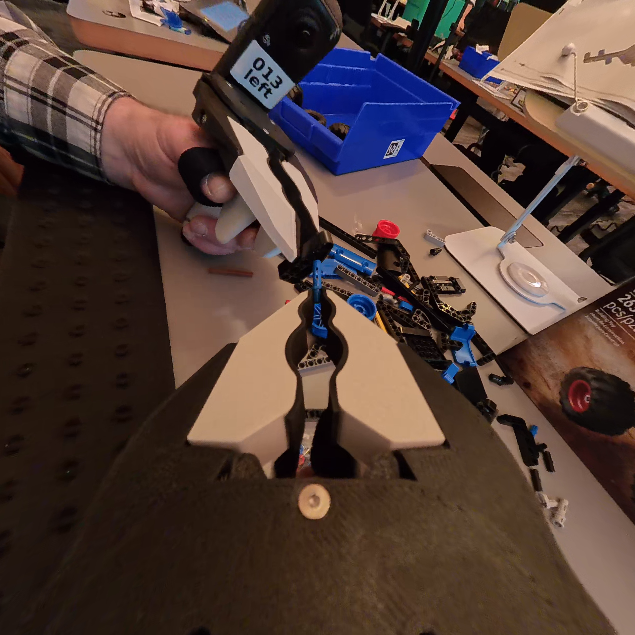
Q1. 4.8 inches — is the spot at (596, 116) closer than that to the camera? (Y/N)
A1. N.

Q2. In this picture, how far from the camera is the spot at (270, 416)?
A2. ~6.9 centimeters.

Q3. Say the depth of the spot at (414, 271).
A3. ~33.0 centimeters.

